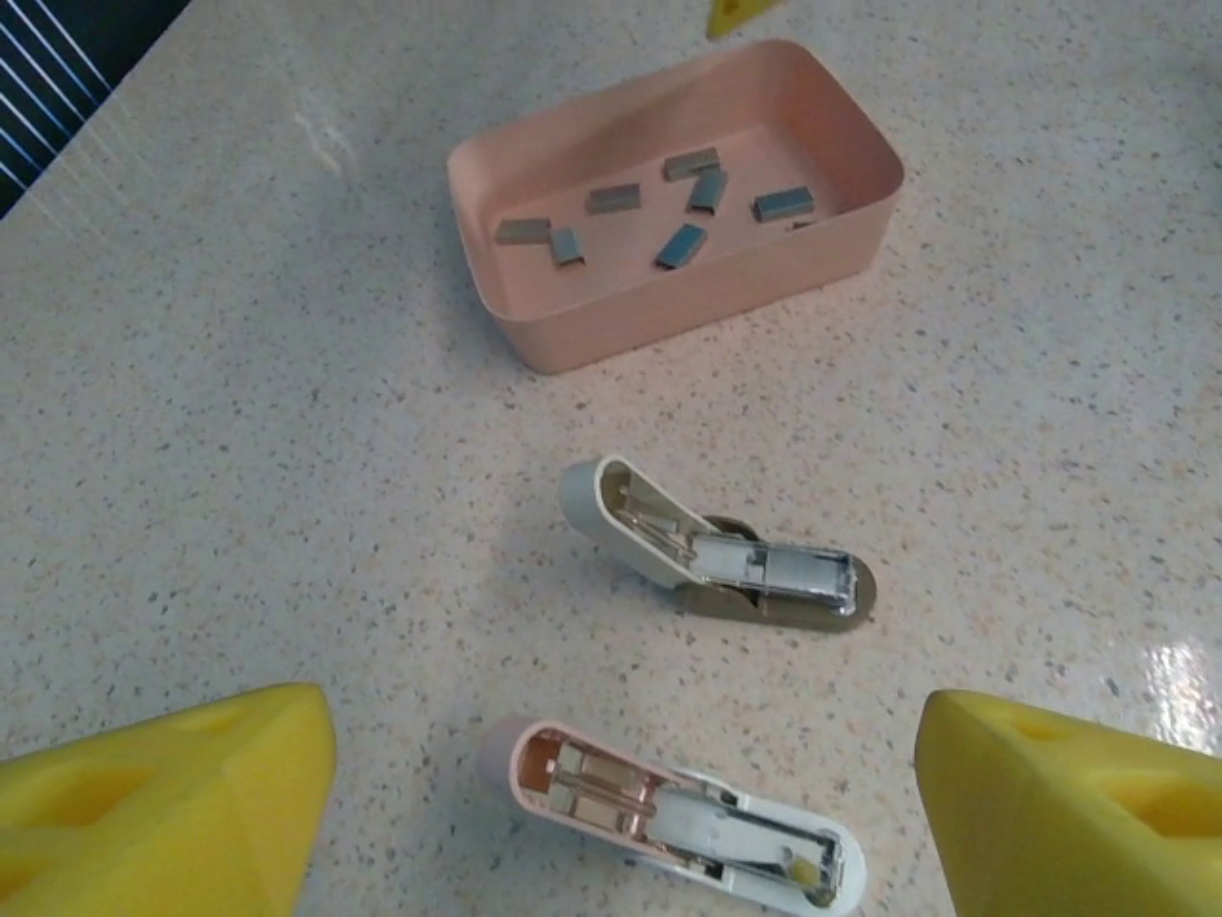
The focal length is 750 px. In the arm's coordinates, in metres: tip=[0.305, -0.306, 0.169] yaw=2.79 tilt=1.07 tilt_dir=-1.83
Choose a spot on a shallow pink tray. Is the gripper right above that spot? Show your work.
Shallow pink tray: at (783, 125)
Going straight down, the gripper lands at: (702, 852)
Gap right in the image ≈ 0.059 m
Gap up in the image ≈ 0.332 m
Image right, in the arm's axes = (cos(yaw), sin(yaw)) = (cos(2.79), sin(2.79)) = (-0.939, 0.344)
Image up, in the arm's axes = (-sin(yaw), cos(yaw)) = (-0.344, -0.939)
Move = gap right · image right + gap up · image up = 0.059 · (-0.939, 0.344) + 0.332 · (-0.344, -0.939) = (-0.170, -0.291) m
New position = tip + move = (0.305, -0.306) + (-0.170, -0.291) = (0.135, -0.597) m
Distance to move = √((-0.170)² + (-0.291)²) = 0.337 m
Lined up (within 0.02 m)? 0.337 ≥ 0.02, so no
